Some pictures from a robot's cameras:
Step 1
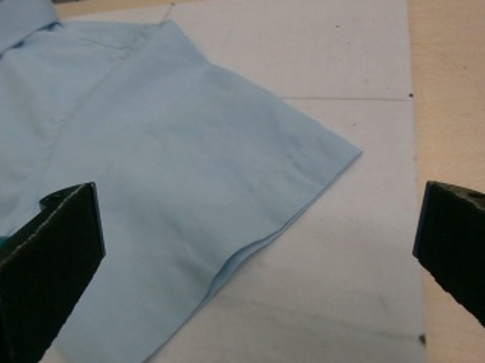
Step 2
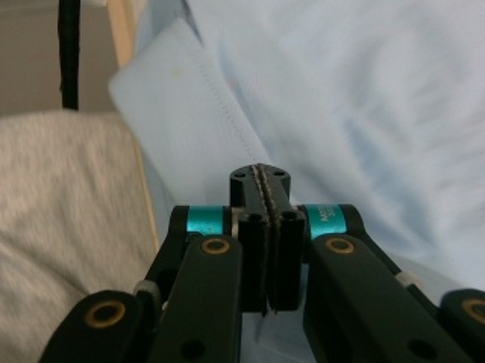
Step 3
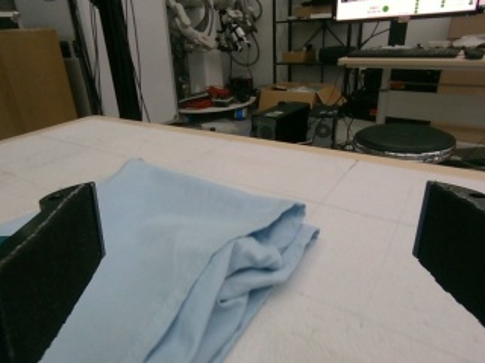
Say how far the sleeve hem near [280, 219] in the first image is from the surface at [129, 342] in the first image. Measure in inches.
approximately 3.4 inches
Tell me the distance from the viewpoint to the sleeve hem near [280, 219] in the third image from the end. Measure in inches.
approximately 6.3 inches
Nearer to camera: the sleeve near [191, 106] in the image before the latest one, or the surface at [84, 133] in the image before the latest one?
the sleeve near [191, 106] in the image before the latest one
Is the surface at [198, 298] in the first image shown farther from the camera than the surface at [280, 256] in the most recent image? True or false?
false
